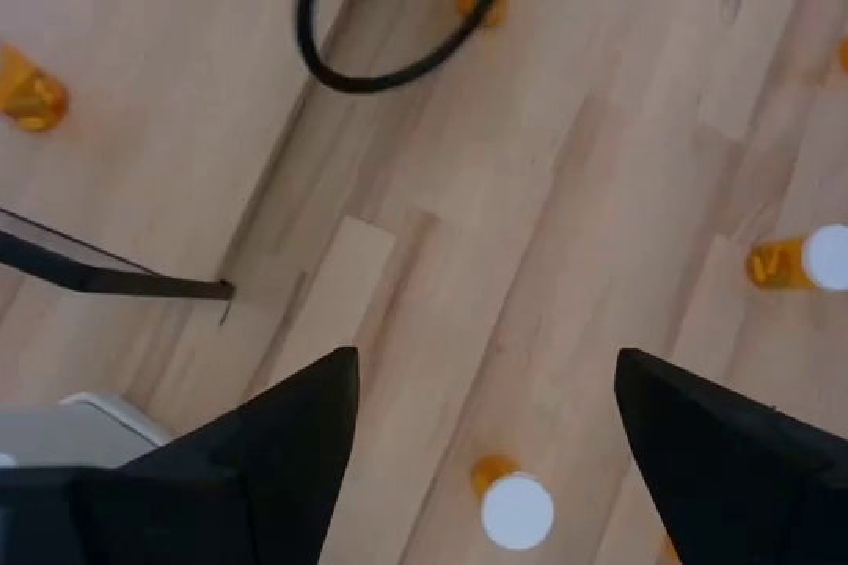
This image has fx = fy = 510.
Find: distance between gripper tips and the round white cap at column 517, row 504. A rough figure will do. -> Looks like 233mm.
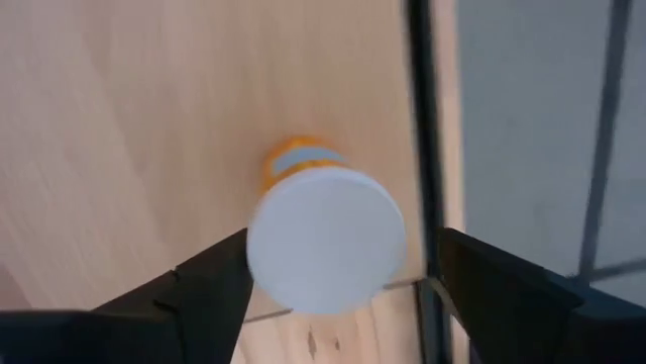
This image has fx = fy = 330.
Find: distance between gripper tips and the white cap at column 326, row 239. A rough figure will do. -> Looks like 16mm.
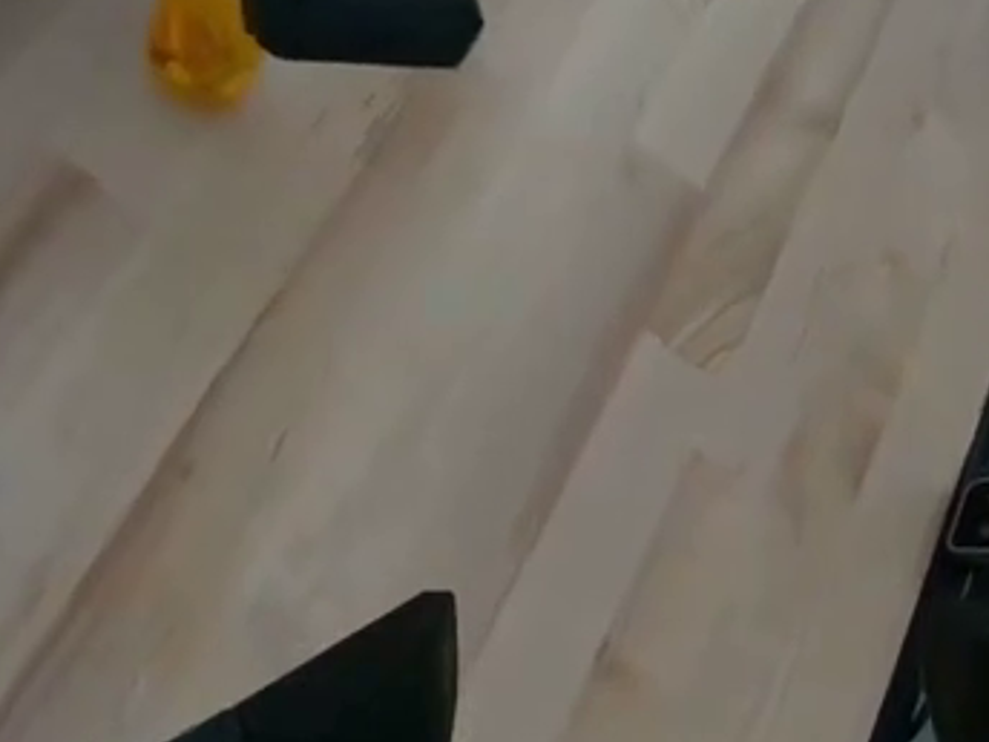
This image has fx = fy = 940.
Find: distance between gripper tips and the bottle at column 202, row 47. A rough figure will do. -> Looks like 322mm.
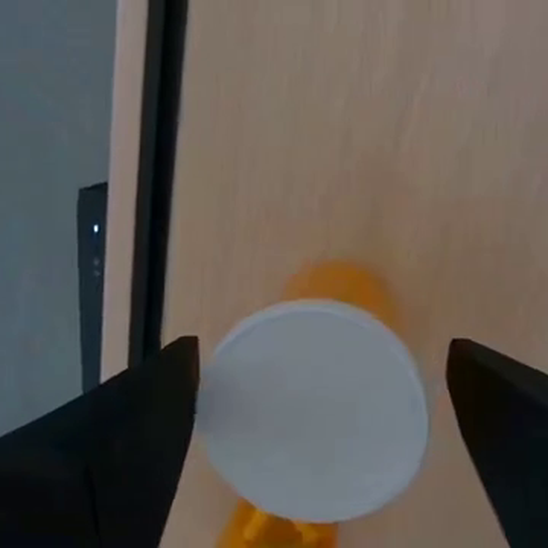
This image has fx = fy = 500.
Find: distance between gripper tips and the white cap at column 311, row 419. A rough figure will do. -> Looks like 21mm.
